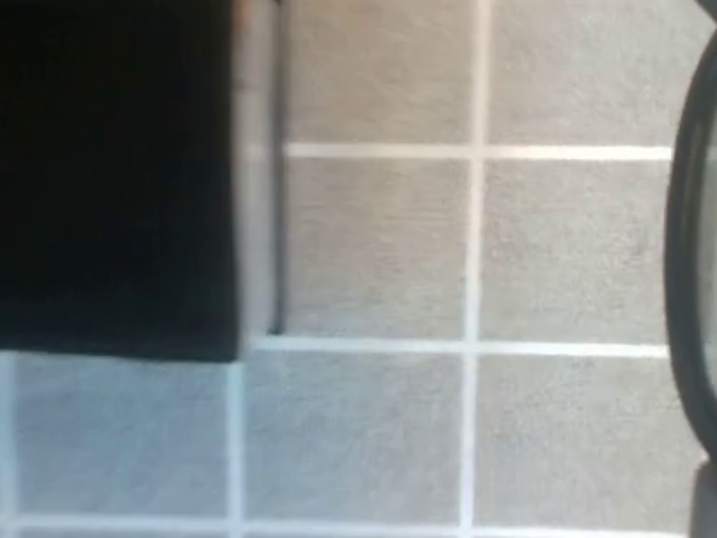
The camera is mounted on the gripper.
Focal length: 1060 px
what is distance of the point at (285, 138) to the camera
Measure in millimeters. I'd say 214 millimeters.
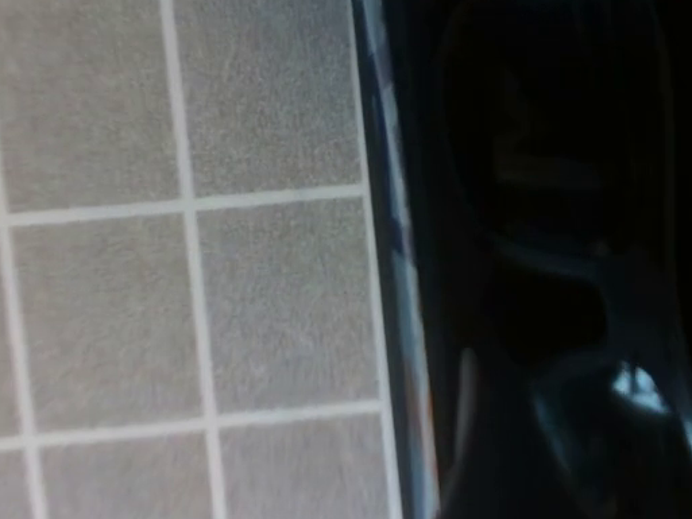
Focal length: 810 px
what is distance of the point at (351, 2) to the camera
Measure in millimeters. I'd say 173 millimeters.
